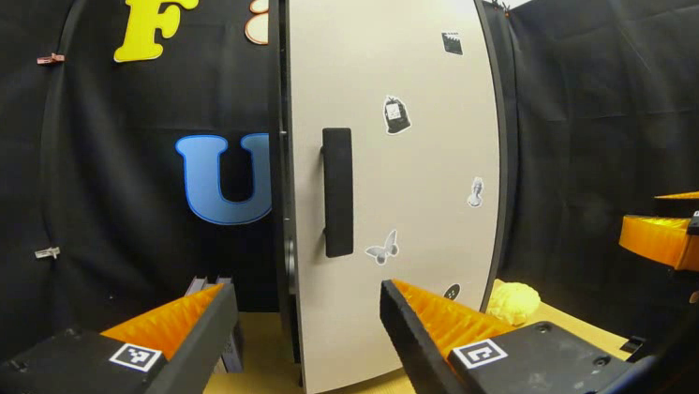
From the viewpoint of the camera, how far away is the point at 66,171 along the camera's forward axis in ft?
2.080

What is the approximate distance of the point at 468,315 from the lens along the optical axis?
120mm

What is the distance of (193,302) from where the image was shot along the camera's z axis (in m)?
0.127

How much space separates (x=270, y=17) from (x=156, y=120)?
1.933ft

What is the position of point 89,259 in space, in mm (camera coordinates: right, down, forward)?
(-838, 298, 706)

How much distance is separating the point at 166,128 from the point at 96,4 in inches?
26.12

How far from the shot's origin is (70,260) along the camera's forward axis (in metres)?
0.664

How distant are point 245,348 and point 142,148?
2.364 ft

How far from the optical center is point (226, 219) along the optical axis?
2.740 ft

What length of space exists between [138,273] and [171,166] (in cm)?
44.0

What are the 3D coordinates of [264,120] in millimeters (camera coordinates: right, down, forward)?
(-249, -253, 828)

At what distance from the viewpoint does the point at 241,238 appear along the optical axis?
858mm

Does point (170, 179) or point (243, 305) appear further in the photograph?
point (243, 305)

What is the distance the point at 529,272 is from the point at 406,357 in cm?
104.2

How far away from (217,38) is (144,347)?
97.9 cm

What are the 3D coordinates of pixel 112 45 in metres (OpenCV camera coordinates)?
(-0.770, -0.531, 0.626)

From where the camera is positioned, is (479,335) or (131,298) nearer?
(479,335)

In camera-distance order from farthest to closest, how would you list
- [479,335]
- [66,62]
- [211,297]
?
[66,62] > [211,297] > [479,335]

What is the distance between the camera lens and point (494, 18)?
96.7 centimetres

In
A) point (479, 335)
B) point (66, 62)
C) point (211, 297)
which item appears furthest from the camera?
point (66, 62)

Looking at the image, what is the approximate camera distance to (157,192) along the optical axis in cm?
76.5

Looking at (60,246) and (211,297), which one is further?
(60,246)

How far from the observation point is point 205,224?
2.700 feet
